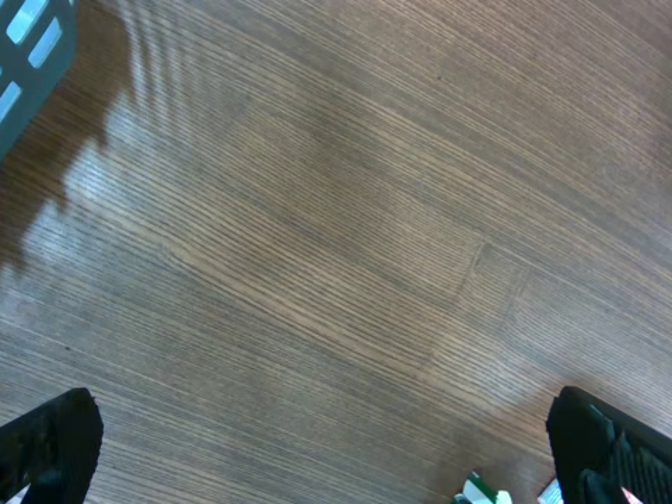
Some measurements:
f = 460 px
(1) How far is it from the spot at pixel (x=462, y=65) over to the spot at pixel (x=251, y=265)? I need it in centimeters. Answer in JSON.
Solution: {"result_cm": 18.0}
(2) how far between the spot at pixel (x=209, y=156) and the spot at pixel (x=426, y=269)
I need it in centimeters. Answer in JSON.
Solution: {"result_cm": 14.0}
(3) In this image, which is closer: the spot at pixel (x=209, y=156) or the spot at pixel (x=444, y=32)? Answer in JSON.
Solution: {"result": "spot at pixel (x=209, y=156)"}
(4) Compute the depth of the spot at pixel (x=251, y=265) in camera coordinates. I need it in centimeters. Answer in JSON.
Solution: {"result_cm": 24.7}
